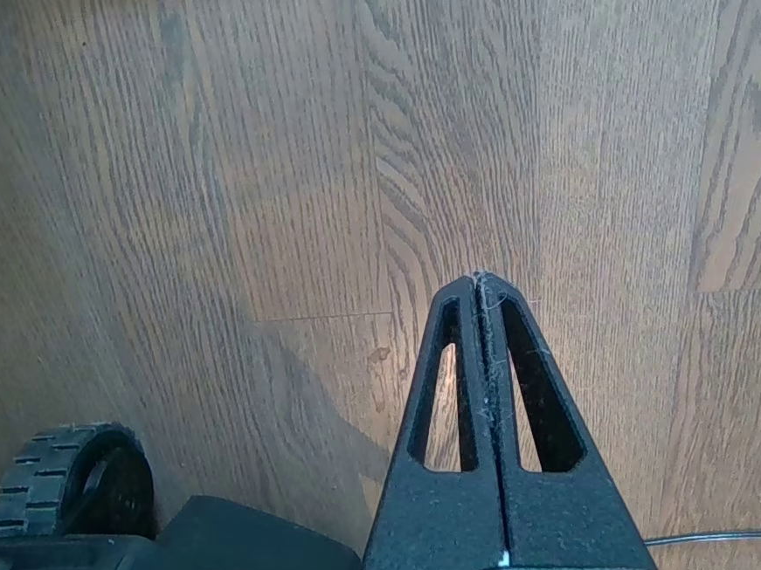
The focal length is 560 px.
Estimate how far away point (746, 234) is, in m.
0.44
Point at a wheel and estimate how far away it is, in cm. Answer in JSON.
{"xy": [77, 481], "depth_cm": 44.3}
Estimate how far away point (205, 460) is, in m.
0.55
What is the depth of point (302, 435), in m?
0.53
